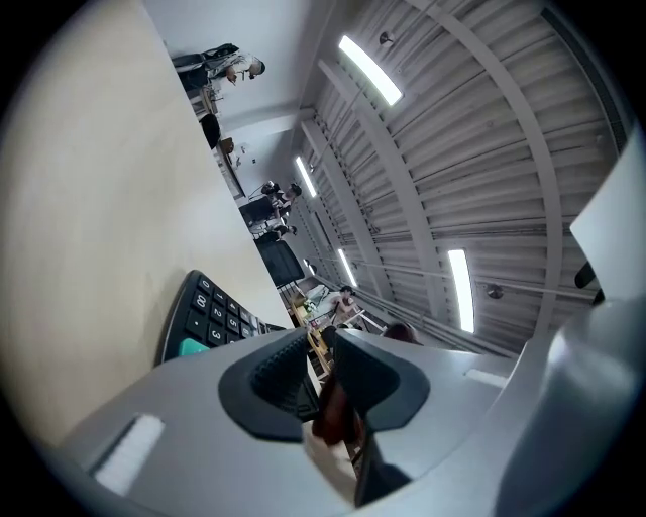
Of the spot at 284,148 and the spot at 394,149, the one with the larger depth is the spot at 284,148.
The distance of the spot at 394,149 from the spot at 416,244 is about 154 cm.
The direct distance between the spot at 350,274 and the spot at 284,148 works out to 463 cm.
